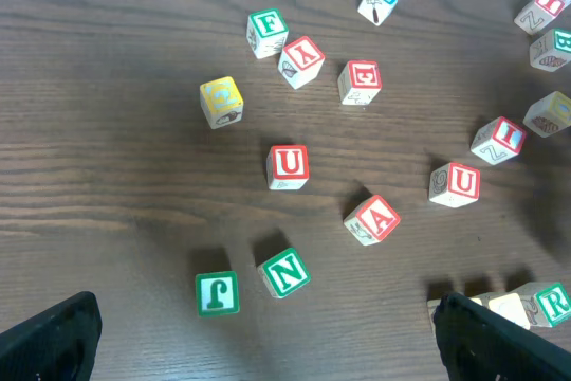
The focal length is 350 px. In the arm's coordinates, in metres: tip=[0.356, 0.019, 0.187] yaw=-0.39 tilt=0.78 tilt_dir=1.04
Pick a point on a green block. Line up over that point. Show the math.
Green block: pixel (216, 284)
Going straight down, the gripper lands at: (229, 306)
Gap right in the picture ≈ -0.010 m
Gap up in the picture ≈ 0.016 m
Picture right, in the arm's axes = (cos(yaw), sin(yaw)) = (cos(-0.39), sin(-0.39)) = (0.925, -0.380)
Picture up, in the arm's axes = (-sin(yaw), cos(yaw)) = (0.380, 0.925)
Move = gap right * picture right + gap up * picture up = -0.010 * (0.925, -0.380) + 0.016 * (0.380, 0.925) = (-0.003, 0.019) m
New position = tip + move = (0.356, 0.019) + (-0.003, 0.019) = (0.353, 0.038) m
Distance to move = sqrt((-0.003)^2 + 0.019^2) = 0.019 m
Lined up to begin with (within 0.02 m)? 0.019 < 0.02, so yes
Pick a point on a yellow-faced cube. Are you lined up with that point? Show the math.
Yellow-faced cube: pixel (218, 91)
Going straight down, the gripper lands at: (229, 306)
Gap right in the picture ≈ -0.017 m
Gap up in the picture ≈ 0.177 m
Picture right, in the arm's axes = (cos(yaw), sin(yaw)) = (cos(-0.39), sin(-0.39)) = (0.925, -0.380)
Picture up, in the arm's axes = (-sin(yaw), cos(yaw)) = (0.380, 0.925)
Move = gap right * picture right + gap up * picture up = -0.017 * (0.925, -0.380) + 0.177 * (0.380, 0.925) = (0.052, 0.170) m
New position = tip + move = (0.356, 0.019) + (0.052, 0.170) = (0.408, 0.189) m
Distance to move = sqrt(0.052^2 + 0.170^2) = 0.178 m
Lined up (within 0.02 m)? 0.178 >= 0.02, so no
